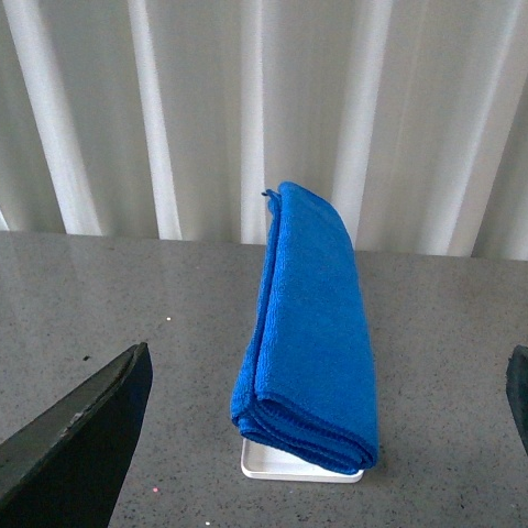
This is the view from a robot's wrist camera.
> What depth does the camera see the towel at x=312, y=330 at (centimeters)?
It's 32.6 cm away.
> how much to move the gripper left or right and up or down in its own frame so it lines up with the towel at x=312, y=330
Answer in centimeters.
Move 1.3 cm right and 13.2 cm down.
